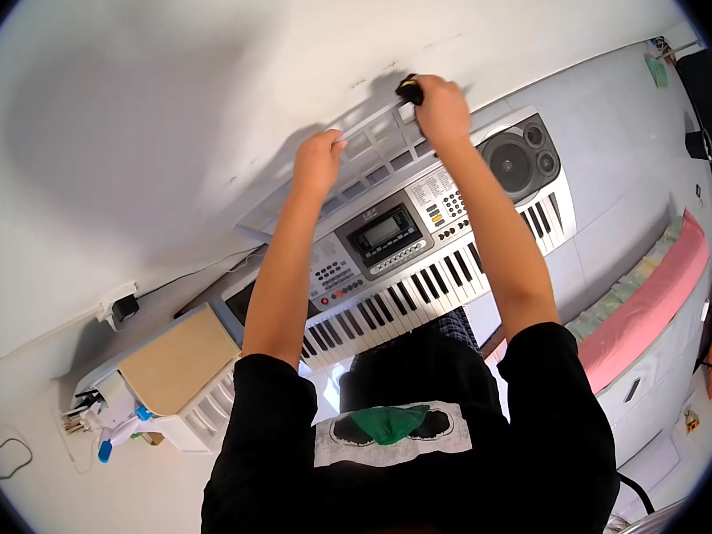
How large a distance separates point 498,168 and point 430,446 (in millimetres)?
566

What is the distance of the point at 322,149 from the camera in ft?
1.129

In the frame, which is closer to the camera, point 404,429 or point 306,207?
point 404,429

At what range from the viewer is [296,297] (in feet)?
1.105

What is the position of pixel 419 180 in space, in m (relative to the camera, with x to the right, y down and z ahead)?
(0.135, -0.180, 0.543)

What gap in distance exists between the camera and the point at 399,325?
2.331 ft

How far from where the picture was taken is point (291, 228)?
1.101 feet

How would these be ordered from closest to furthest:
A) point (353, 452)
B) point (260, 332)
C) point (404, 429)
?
point (353, 452) → point (404, 429) → point (260, 332)

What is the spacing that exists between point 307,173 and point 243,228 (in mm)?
202

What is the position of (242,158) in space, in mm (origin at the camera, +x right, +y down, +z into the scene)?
(-174, -167, 371)

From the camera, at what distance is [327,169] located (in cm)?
35.4

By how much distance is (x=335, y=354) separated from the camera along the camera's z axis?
77.5cm

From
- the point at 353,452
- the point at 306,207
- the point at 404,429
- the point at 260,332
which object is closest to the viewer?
the point at 353,452

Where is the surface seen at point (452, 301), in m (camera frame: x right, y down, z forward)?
(0.251, 0.091, 0.675)

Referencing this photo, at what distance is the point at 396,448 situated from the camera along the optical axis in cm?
22.7

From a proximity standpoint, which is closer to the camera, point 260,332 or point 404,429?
point 404,429

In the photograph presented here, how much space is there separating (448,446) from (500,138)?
1.902 ft

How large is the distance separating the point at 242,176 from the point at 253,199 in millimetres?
106

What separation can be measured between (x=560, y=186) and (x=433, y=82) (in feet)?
1.498

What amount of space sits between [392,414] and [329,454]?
88mm

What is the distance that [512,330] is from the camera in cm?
26.8

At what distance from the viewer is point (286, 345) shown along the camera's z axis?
0.319 metres
